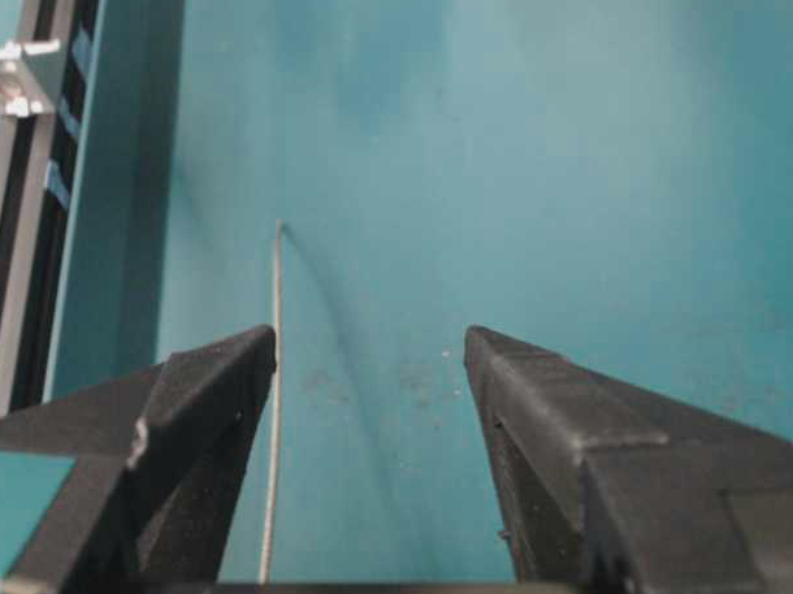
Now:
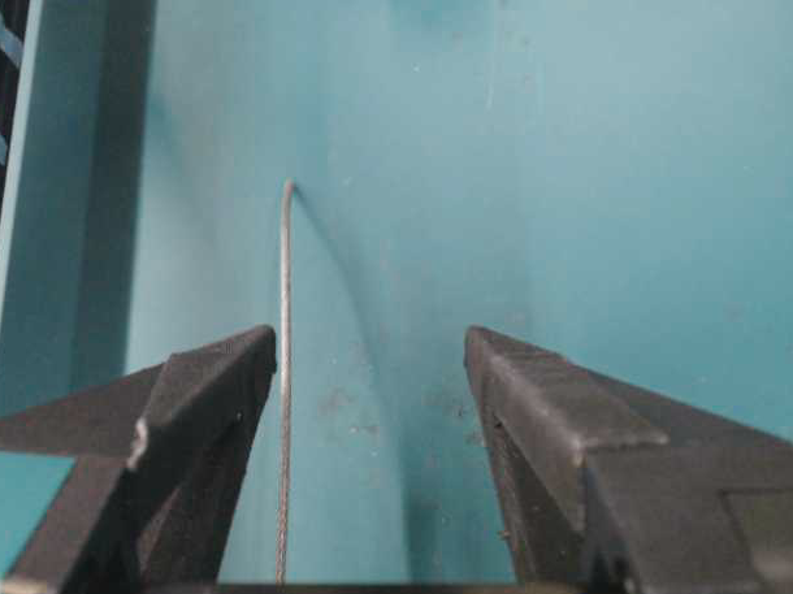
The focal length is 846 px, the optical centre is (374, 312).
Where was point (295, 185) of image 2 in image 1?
[284, 224]
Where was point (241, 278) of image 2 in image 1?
[245, 292]
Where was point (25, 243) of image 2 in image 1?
[79, 272]
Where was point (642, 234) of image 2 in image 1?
[551, 252]
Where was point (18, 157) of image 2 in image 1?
[74, 210]
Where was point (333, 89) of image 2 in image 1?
[314, 154]
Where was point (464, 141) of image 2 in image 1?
[414, 189]
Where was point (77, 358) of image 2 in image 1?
[119, 354]
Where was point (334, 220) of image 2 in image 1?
[316, 248]
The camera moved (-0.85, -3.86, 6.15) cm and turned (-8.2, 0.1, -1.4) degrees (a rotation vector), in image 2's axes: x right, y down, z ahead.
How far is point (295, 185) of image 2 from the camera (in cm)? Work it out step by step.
In image 1: (284, 224)
Lens distortion: small
Without the rotation = (284, 224) rotated by (8.2, -0.1, 1.4) degrees = (284, 97)
Shift in y = 97 - 185 = -88 px
Pixels from centre = 97 - 312 = -215 px
Depth = (focal length · move down - pixels from centre · move ahead) / shift = (846 · (-3.86) - (-215) · 6.15) / (-88) = (-3265.56 - (-1322.25)) / (-88) = -1943.31 / (-88) = 22.1 cm
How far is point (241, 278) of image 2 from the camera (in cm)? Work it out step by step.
In image 1: (245, 292)
Lens distortion: small
Without the rotation = (245, 292) rotated by (8.2, -0.1, 1.4) degrees = (244, 166)
Shift in y = 166 - 278 = -112 px
Pixels from centre = 166 - 312 = -146 px
Depth = (focal length · move down - pixels from centre · move ahead) / shift = (846 · (-3.86) - (-146) · 6.15) / (-112) = (-3265.56 - (-897.9)) / (-112) = -2367.66 / (-112) = 21.1 cm
